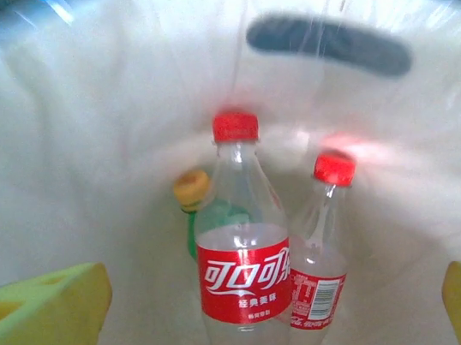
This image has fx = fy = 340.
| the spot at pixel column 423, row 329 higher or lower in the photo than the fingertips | lower |
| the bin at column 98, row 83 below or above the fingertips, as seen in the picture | above |
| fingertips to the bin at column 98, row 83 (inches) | left: 3.1, up: 1.4, forward: 3.2 |
